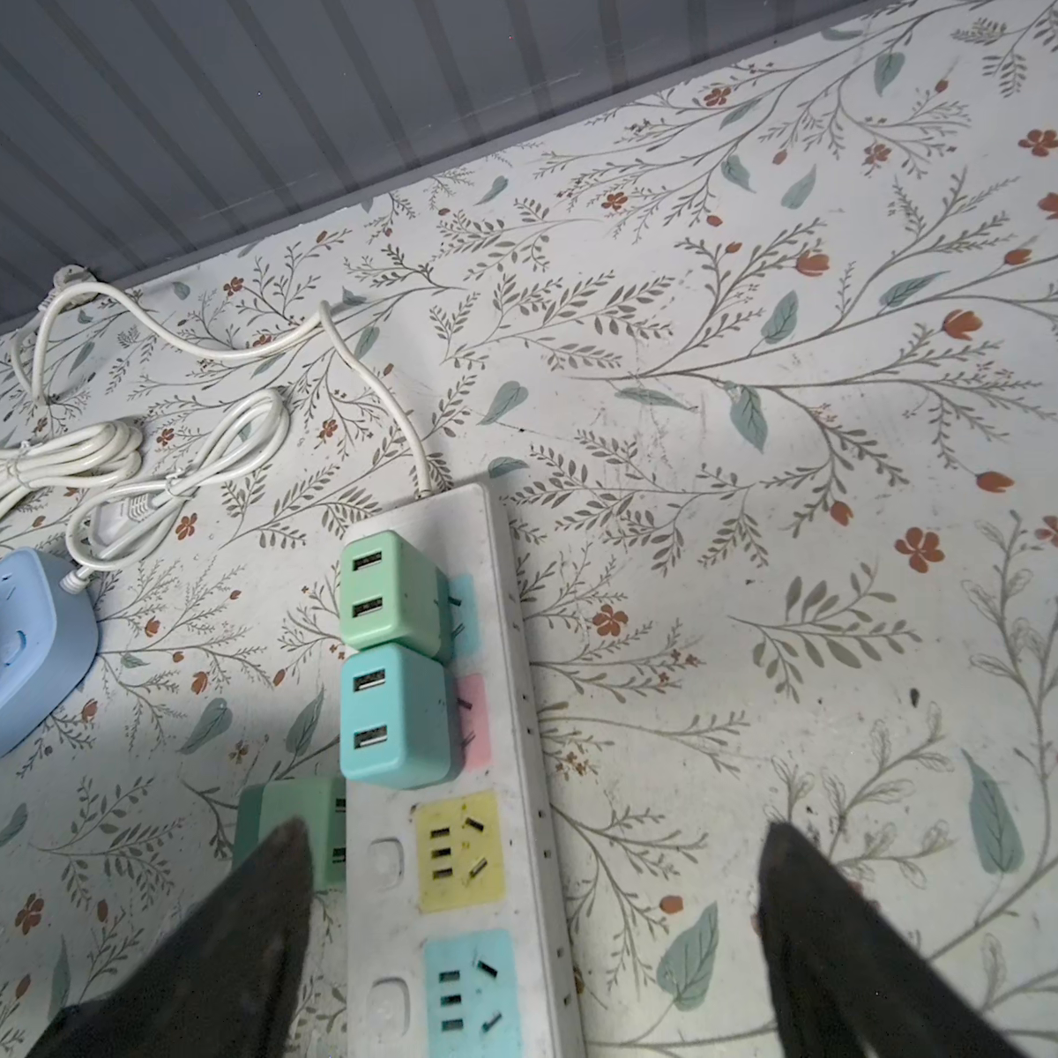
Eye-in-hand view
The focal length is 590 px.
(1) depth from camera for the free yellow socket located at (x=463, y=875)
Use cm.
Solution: 21.6 cm
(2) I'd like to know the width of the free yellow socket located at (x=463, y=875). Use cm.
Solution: 3.2 cm
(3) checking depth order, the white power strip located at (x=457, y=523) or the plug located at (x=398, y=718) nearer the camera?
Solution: The plug
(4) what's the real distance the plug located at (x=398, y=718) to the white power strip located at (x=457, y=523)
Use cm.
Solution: 9.8 cm
